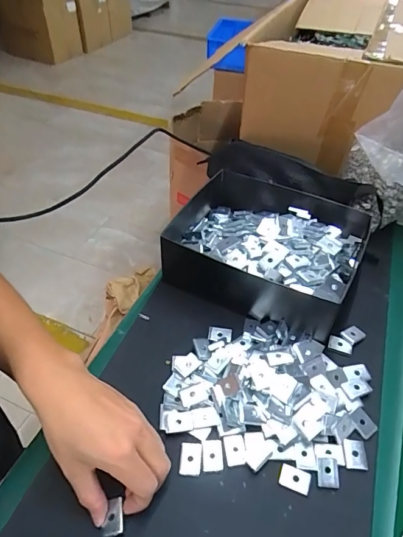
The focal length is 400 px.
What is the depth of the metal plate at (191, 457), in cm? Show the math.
Opposite edges: (191, 443), (189, 476)
Real size ≈ 3.2 cm
Size in the image = √((191 − 189)² + (476 − 443)²) = 33 px
Depth = focal length × real size / size in the image = 400 × 3.2 / 33 = 38.8 cm
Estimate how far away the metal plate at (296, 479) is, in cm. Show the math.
Opposite edges: (280, 473), (309, 485)
Real size ≈ 3.1 cm
Size in the image = √((309 − 280)² + (485 − 473)²) = 31 px
Depth = focal length × real size / size in the image = 400 × 3.1 / 31 = 40.0 cm
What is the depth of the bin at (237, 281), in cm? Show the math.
Opposite edges: (172, 219), (353, 281)
Real size ≈ 26.7 cm
Size in the image = √((353 − 172)² + (281 − 219)²) = 191 px
Depth = focal length × real size / size in the image = 400 × 26.7 / 191 = 55.9 cm
